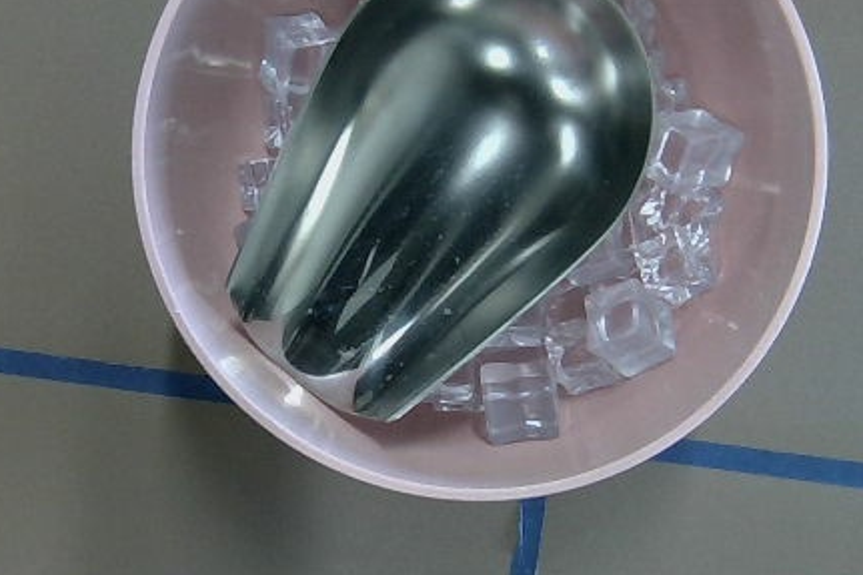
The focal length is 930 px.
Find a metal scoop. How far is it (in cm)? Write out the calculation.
Pixel: (465, 151)
Edge pixels: (333, 54), (624, 208)
Span in pixels = sqrt((624 - 333)^2 + (208 - 54)^2) = 329 px
True span ≈ 9.7 cm
Distance = focal length * true span / span in pixels = 930 * 9.7 / 329 = 27.4 cm
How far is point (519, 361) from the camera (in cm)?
31.9
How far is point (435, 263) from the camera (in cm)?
28.9
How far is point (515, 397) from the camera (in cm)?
31.5
